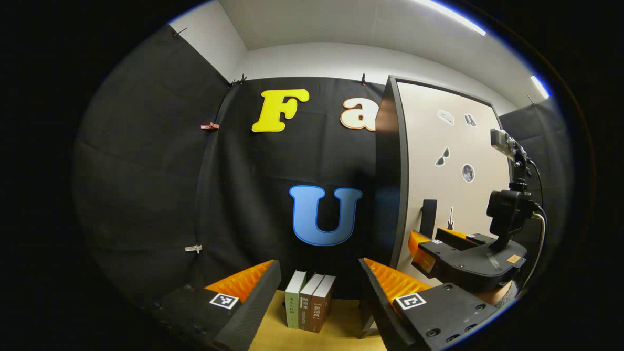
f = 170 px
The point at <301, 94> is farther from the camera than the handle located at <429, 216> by 23.3 inches.
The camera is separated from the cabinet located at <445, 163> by 11.2 inches.
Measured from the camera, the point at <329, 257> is 27.4 inches away.
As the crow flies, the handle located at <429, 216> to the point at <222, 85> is 45.9 inches.
